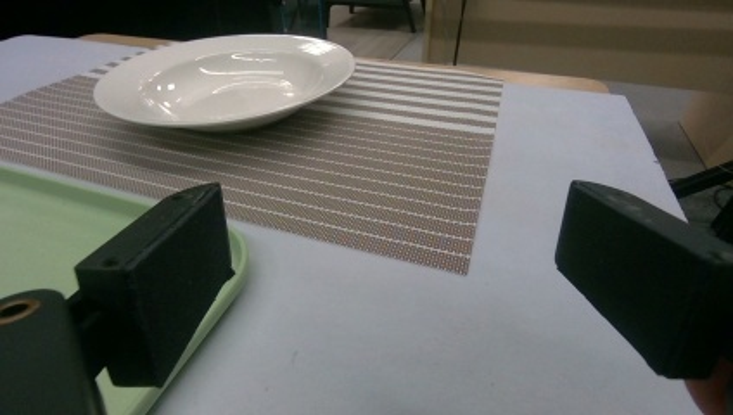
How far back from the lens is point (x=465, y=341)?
Roughly 0.159 m.
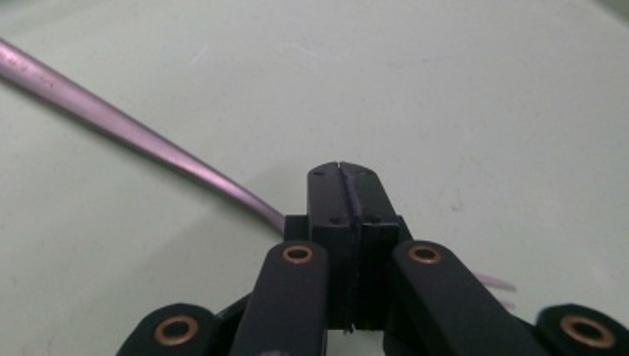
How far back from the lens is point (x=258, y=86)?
Roughly 0.152 m.
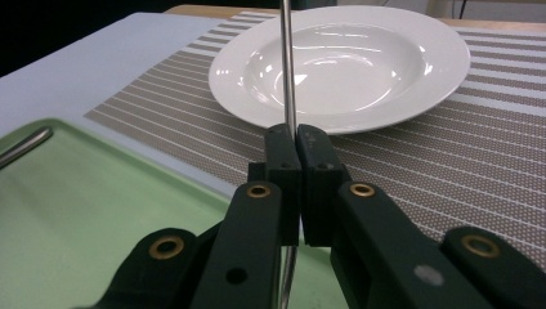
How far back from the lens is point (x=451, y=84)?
Roughly 0.187 m.
